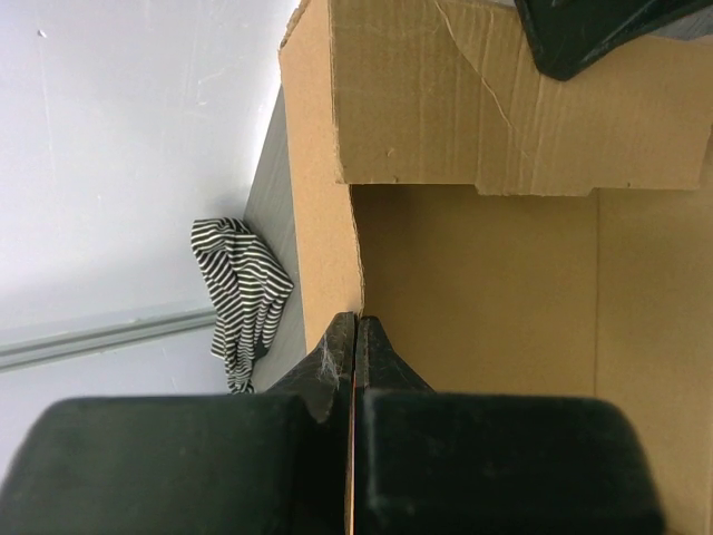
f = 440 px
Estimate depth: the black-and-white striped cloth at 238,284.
617 mm
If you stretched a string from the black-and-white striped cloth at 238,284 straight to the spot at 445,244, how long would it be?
442 mm
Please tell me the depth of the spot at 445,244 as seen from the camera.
232 mm
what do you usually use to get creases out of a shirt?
An iron or a steamer
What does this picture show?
A gripper's dark fingers at the edge of an open cardboard box, with a striped cloth lying off to the side.
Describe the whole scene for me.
Dark gripper fingers are closed around the edge of an open cardboard box, with part of another dark object visible at the top right. To the left of the box, a black-and-white striped cloth lies on a grey surface. A pale wall or panel with a grey strip along it fills the left side.
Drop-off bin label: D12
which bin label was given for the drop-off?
D12
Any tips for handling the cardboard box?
Grip gently so the cardboard doesn't crush or tear.
